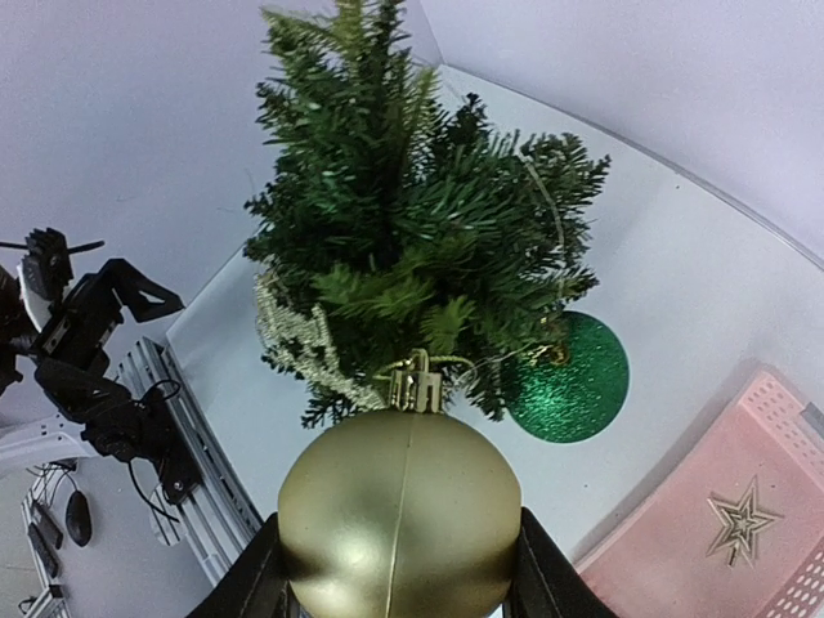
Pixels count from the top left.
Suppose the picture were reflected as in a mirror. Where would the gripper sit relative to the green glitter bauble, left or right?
Right
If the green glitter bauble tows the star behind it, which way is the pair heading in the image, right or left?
Left
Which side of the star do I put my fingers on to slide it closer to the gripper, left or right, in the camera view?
Right
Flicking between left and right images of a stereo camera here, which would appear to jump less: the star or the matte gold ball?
The star
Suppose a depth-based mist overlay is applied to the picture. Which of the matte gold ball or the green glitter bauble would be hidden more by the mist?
The green glitter bauble
